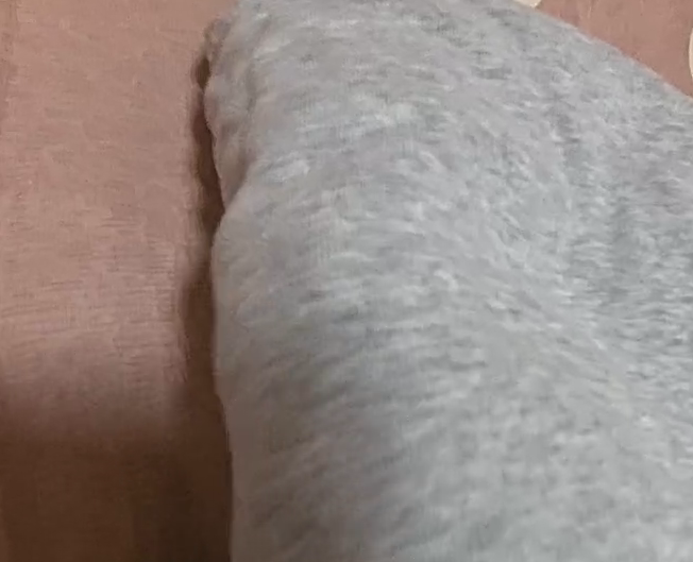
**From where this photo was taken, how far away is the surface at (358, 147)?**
~11.5 cm.

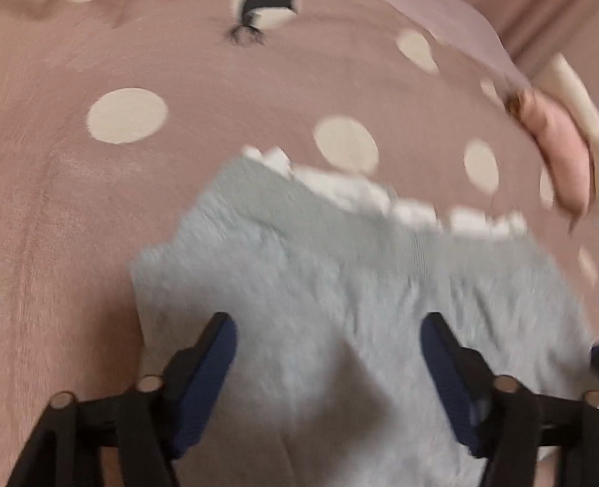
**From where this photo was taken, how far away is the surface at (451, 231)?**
~26.3 cm.

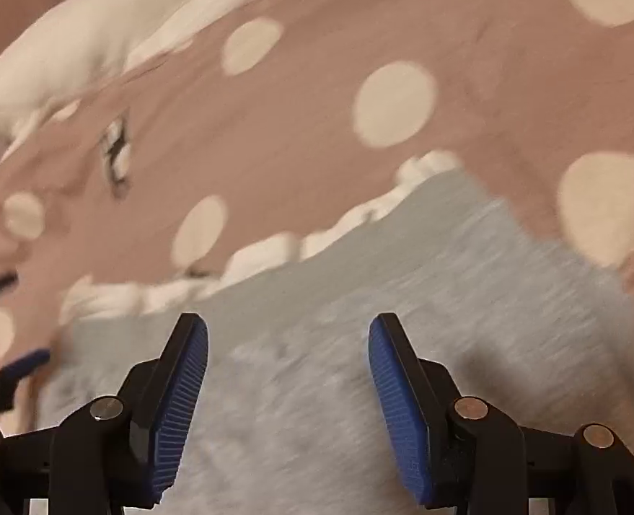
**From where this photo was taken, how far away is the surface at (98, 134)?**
~46.6 cm.

